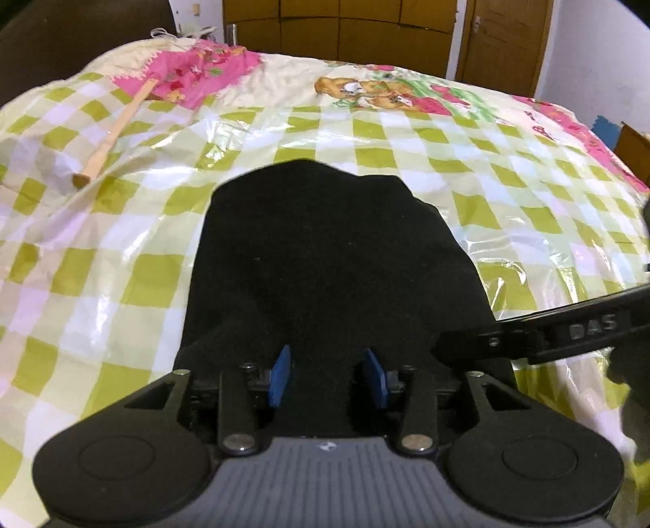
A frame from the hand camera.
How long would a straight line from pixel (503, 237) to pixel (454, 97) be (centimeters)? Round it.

Somewhere around 64cm.

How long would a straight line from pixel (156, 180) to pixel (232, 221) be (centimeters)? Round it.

Somewhere around 22cm.

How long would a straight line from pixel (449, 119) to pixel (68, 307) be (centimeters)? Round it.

Somewhere around 69cm.

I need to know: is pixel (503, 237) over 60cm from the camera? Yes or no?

No.

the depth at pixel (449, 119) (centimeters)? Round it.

It's roughly 52cm from the lens.

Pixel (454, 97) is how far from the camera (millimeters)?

About 678mm from the camera.

